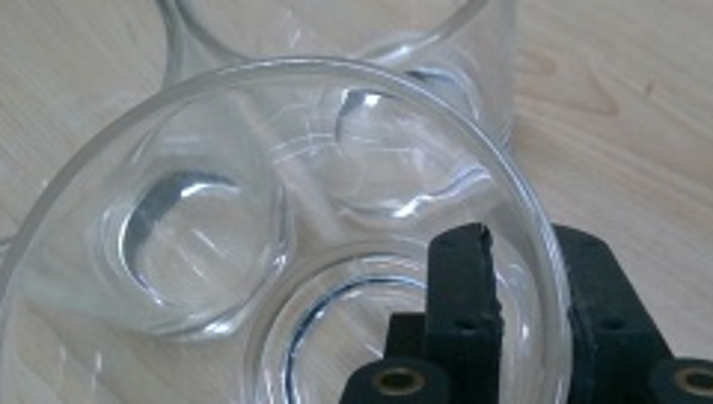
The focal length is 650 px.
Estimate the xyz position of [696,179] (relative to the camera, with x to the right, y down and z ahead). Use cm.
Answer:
(10.0, -0.7, 17.8)

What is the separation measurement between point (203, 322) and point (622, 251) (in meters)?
0.12

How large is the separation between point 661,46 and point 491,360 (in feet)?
0.55

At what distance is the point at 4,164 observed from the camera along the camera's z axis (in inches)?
9.83

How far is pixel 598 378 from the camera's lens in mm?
73

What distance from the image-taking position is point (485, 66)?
0.17m

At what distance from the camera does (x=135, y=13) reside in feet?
0.53

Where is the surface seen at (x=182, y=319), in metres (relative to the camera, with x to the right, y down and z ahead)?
(-0.048, 0.033, 0.189)

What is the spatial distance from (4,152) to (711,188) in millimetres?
240

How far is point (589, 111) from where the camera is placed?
0.648 ft

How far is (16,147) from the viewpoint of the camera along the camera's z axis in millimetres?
252

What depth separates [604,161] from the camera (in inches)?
7.43

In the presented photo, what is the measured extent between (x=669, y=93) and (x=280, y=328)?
0.452 feet

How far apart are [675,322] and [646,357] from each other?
0.11m

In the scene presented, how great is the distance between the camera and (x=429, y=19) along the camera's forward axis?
0.23m

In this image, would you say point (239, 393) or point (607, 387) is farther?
point (239, 393)

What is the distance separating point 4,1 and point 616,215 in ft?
0.54

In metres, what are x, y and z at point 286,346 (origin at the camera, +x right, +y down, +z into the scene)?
(-0.018, 0.039, 0.179)

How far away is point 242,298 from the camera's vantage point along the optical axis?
0.19 metres
